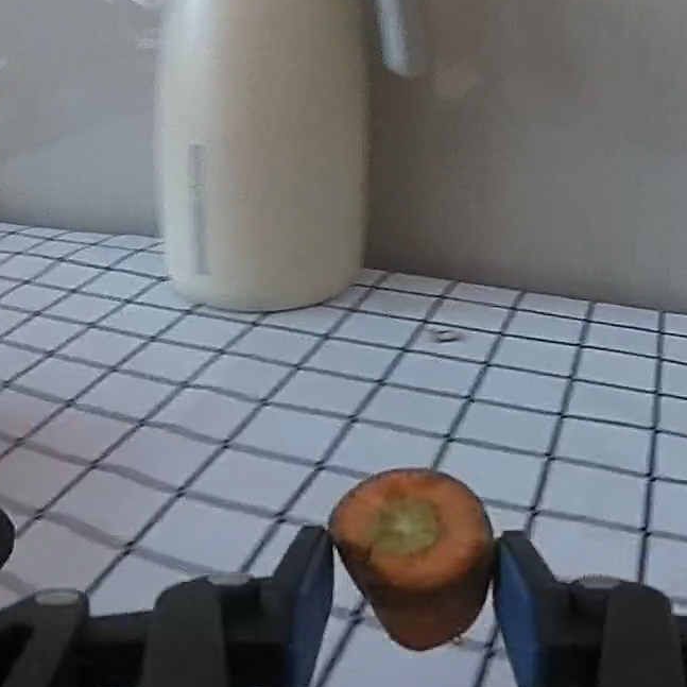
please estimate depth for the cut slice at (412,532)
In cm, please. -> 14.0cm
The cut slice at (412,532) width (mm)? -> 26mm
